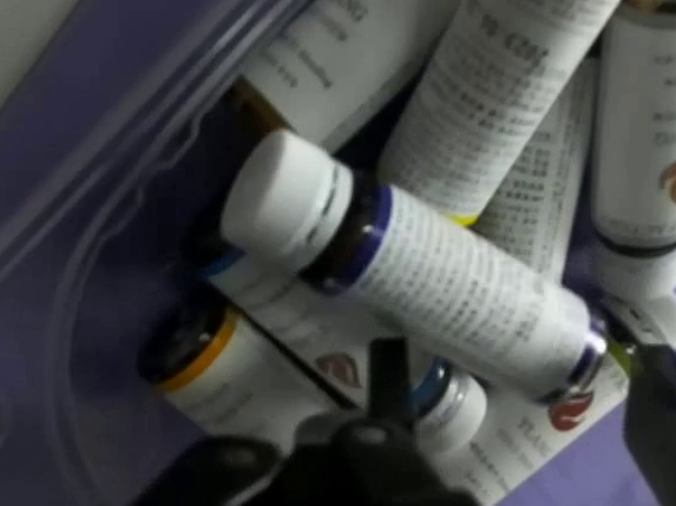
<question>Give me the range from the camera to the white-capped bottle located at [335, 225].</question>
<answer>14.5 cm</answer>
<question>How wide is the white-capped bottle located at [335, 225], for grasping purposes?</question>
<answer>2.1 cm</answer>
